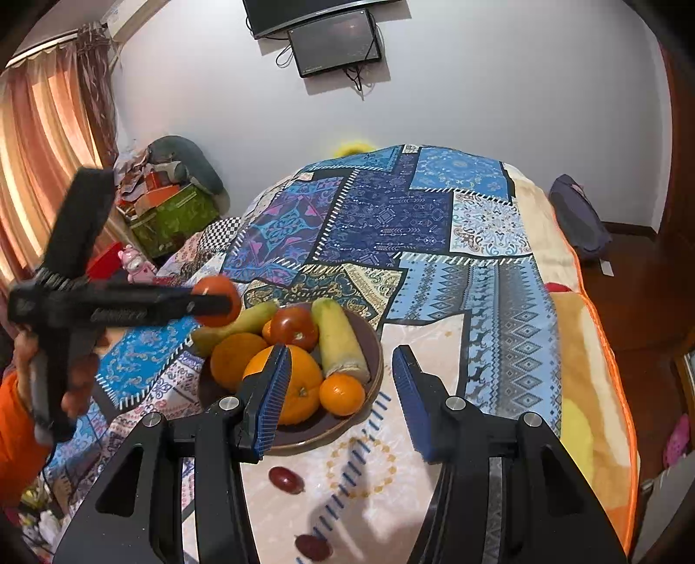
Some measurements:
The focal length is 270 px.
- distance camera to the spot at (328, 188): 52.3 cm
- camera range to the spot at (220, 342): 26.5 cm
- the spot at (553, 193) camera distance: 103.3 cm
